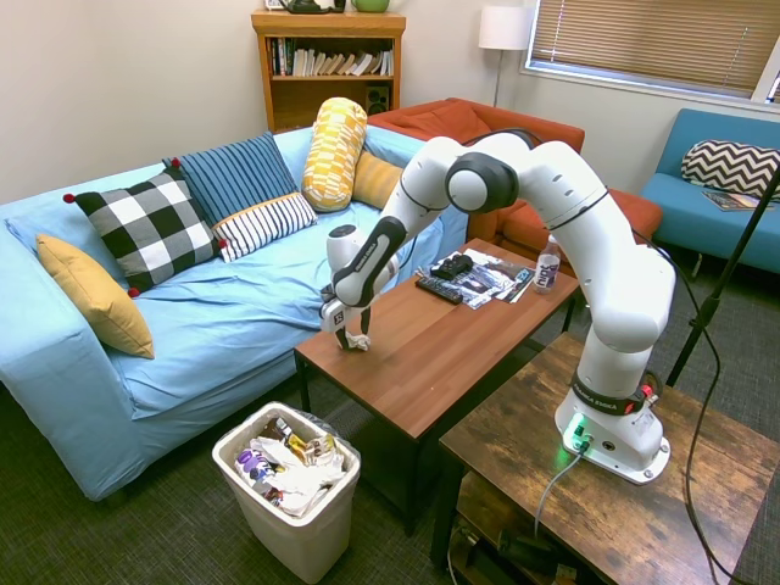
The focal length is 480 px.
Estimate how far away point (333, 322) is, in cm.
120.3
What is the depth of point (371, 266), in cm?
100.5
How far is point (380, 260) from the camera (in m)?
0.99
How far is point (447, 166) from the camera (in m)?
0.87
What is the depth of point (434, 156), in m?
0.87
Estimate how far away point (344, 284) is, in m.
1.05
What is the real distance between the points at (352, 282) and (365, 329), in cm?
34.4
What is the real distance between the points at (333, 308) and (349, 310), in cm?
6.1
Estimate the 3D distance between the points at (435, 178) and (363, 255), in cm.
22.4
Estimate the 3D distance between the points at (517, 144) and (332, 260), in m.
0.51
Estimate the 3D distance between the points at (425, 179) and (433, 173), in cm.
1.9
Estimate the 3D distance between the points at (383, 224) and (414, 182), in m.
0.11
